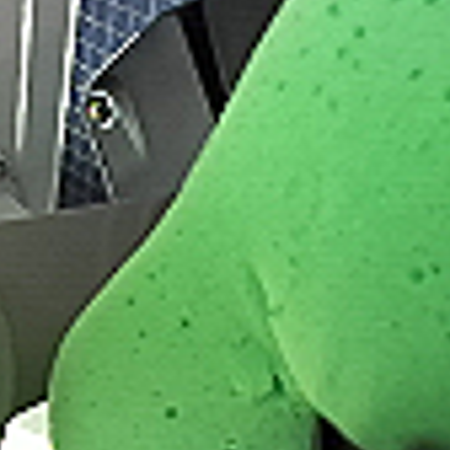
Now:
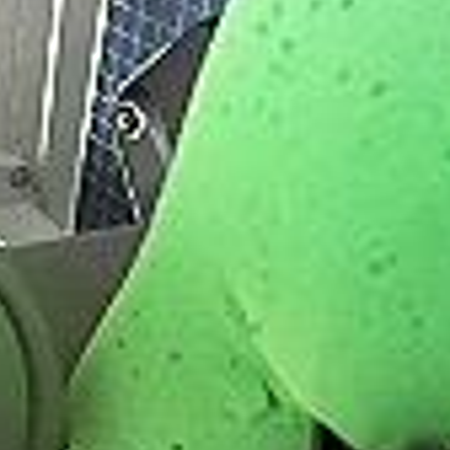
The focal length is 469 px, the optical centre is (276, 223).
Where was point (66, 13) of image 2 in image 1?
[39, 2]
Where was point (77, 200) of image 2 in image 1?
[56, 190]
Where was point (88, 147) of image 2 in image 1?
[65, 135]
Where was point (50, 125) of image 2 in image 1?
[26, 116]
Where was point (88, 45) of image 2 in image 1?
[61, 34]
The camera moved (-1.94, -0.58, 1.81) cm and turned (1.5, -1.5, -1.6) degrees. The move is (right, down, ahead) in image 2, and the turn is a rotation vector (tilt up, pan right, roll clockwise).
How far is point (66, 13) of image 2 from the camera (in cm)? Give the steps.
Same point in image 1: (39, 2)
Lens distortion: small
Corrected for the turn = (39, 2) rotated by (-1.5, 1.5, 1.6) degrees = (63, 13)
Disparity in x = 63 - 66 = -3 px, too small to triangulate
Depth: about 106.7 cm
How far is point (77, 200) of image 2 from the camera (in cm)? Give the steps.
Same point in image 1: (56, 190)
Lens distortion: small
Corrected for the turn = (56, 190) rotated by (-1.5, 1.5, 1.6) degrees = (72, 197)
Disparity in x = 72 - 77 = -5 px, too small to triangulate
Depth: about 121.9 cm
